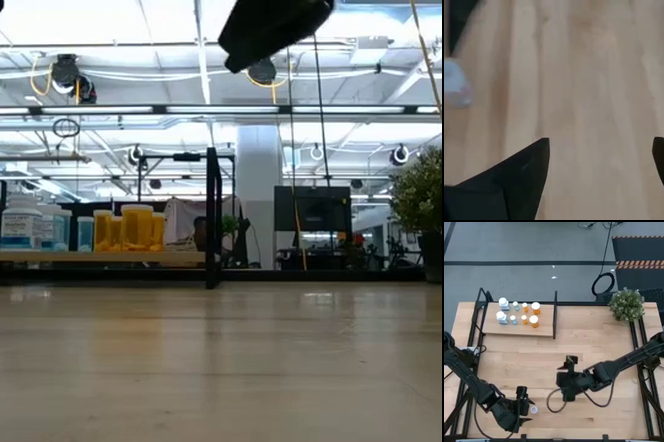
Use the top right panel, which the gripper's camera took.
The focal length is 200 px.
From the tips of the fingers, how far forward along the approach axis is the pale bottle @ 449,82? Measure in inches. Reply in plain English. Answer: Looking down the gripper's axis, the fingertips are behind the pale bottle @ 449,82 by 4.5 in.
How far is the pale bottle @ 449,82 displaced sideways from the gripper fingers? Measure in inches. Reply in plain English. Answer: The off-center distance of the pale bottle @ 449,82 from the gripper centerline is 6.1 in left.
